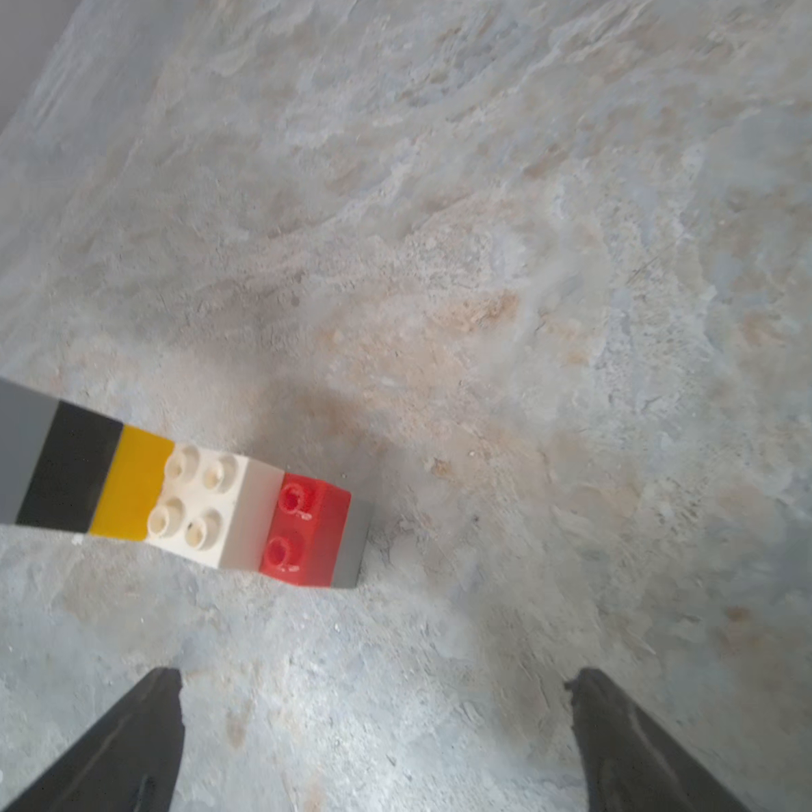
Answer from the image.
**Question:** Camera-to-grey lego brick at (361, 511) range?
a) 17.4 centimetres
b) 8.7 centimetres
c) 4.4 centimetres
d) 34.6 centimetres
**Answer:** a

